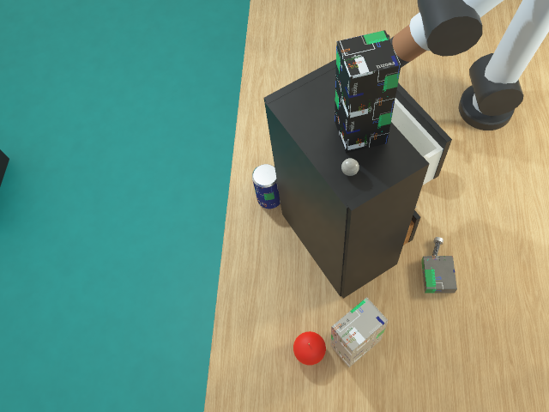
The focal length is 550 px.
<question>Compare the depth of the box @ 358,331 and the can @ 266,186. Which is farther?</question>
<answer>can</answer>
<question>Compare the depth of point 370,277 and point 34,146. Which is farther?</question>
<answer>point 34,146</answer>
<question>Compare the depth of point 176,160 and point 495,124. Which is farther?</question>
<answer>point 176,160</answer>
